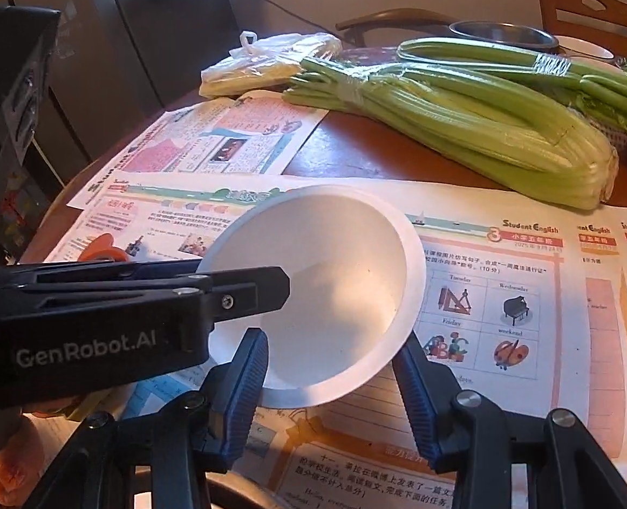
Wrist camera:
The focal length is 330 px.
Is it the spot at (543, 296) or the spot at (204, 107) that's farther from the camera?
spot at (204, 107)
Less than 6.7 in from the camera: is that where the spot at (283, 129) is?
Nope
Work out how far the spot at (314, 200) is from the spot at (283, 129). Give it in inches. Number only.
10
